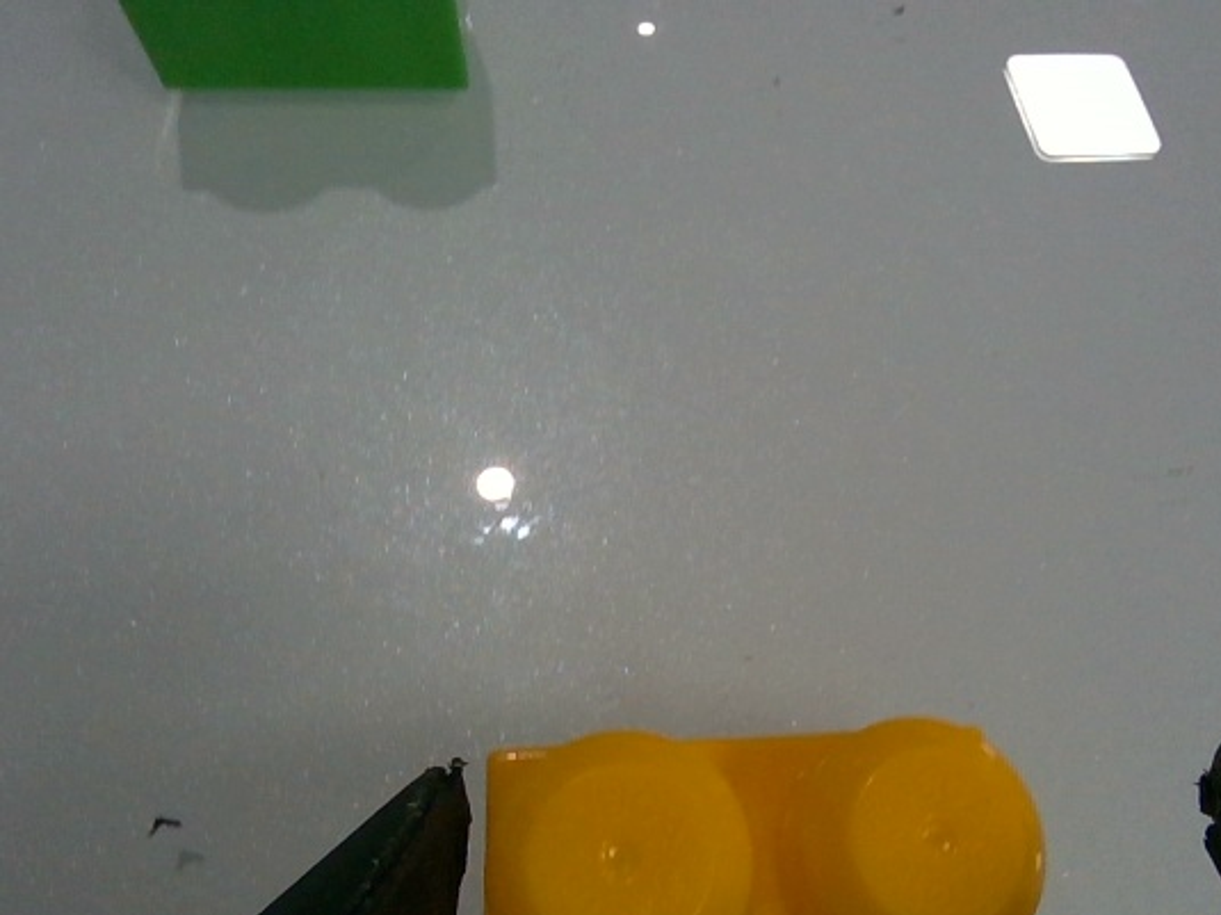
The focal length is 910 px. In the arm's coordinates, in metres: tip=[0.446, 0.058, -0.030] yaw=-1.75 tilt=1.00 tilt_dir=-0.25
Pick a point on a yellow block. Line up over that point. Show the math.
Yellow block: at (763, 875)
Where the gripper would land: (809, 752)
Error right in the image ≈ -0.006 m
Error up in the image ≈ -0.013 m
Image right, in the arm's axes = (cos(yaw), sin(yaw)) = (cos(-1.75), sin(-1.75)) = (-0.178, -0.984)
Image up, in the arm's axes = (-sin(yaw), cos(yaw)) = (0.984, -0.178)
Move = error right * image right + error up * image up = -0.006 * (-0.178, -0.984) + (-0.013) * (0.984, -0.178) = (-0.012, 0.008) m
Goal = tip + move = (0.446, 0.058) + (-0.012, 0.008) = (0.434, 0.066) m
Distance to move = sqrt((-0.012)^2 + 0.008^2) = 0.014 m
Lined up to begin with (within 0.02 m)? 0.014 < 0.02, so yes
